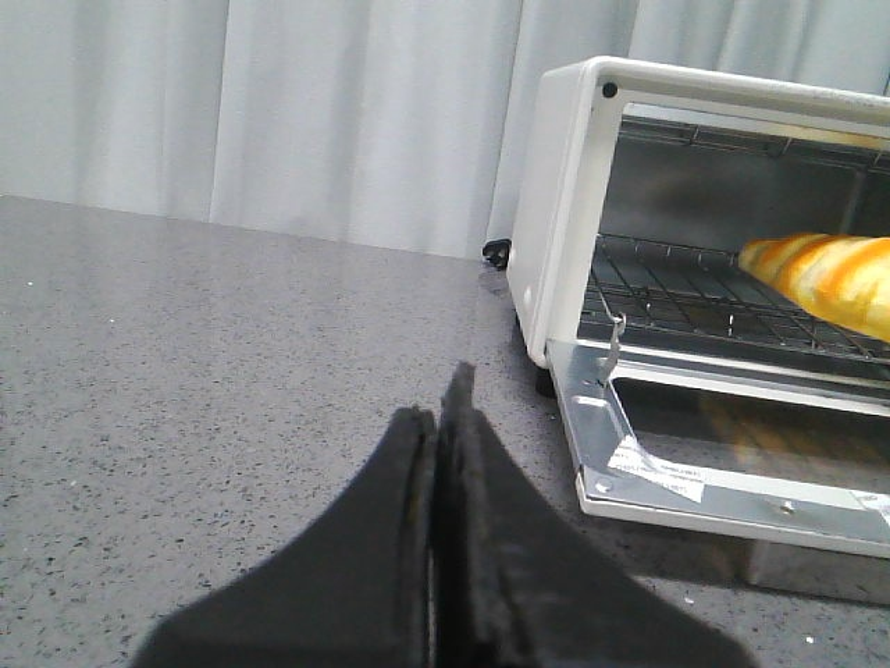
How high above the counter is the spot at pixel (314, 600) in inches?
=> 5.0 in
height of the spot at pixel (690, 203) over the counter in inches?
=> 4.5 in
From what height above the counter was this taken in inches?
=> 6.8 in
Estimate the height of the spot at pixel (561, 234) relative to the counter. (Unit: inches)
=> 4.2 in
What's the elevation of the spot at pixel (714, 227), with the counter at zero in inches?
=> 3.8 in
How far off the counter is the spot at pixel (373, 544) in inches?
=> 4.9 in
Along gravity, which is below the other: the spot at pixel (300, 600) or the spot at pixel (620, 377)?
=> the spot at pixel (620, 377)
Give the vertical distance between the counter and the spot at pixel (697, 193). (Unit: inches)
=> 4.9 in
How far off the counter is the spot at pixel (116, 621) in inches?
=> 0.0 in
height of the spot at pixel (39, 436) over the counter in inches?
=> 0.0 in
